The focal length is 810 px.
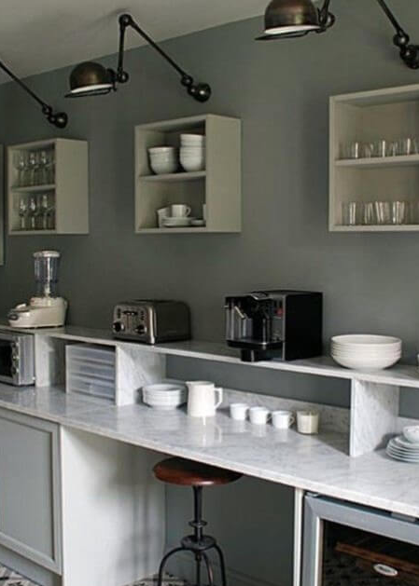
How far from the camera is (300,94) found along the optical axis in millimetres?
3197

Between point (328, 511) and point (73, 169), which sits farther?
point (73, 169)

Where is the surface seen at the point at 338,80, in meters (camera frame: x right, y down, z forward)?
(0.49, -0.81, 3.07)

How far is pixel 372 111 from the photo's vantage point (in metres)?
2.94

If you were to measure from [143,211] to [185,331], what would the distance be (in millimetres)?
564

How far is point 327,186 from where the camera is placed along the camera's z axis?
313 cm

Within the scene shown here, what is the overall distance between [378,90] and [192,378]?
1.60 meters

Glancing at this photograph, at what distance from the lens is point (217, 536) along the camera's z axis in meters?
3.62

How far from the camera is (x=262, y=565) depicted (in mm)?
3414

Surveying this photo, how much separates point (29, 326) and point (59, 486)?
101 cm

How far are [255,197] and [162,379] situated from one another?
98cm

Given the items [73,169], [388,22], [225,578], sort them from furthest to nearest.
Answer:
[73,169]
[225,578]
[388,22]

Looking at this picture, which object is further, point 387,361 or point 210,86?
point 210,86

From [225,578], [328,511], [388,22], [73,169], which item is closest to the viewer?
[328,511]

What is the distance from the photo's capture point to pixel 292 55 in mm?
3217

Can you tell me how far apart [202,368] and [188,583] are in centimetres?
93

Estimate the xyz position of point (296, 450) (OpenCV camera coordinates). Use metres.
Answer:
(0.31, 0.56, 2.86)

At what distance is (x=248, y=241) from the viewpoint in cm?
343

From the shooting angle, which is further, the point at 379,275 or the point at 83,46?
the point at 83,46

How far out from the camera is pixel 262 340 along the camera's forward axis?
3.01 metres

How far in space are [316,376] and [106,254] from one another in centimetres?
145

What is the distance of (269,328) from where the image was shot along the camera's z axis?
3005 millimetres

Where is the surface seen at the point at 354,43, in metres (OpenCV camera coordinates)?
(0.54, -0.93, 3.01)
